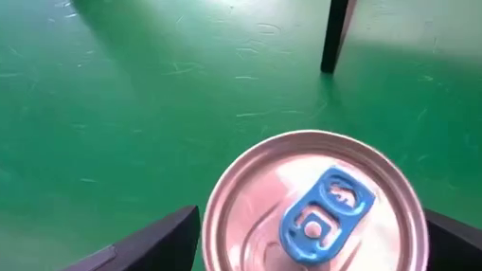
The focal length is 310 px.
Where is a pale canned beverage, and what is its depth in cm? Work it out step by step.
Location: (315, 241)
Edges: (203, 235), (427, 235)
Apparent span = 427 - 203 = 224 px
Physical span ≈ 6.1 cm
Depth = focal length · physical span / apparent span = 310 · 6.1 / 224 = 8.4 cm
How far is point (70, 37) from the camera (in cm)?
29.0
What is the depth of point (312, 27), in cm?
28.2
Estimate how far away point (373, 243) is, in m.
0.08
